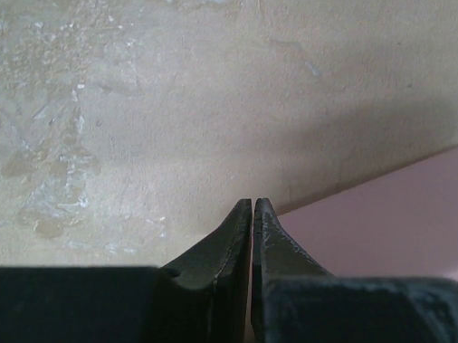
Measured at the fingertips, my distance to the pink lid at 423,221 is 3.0 in.
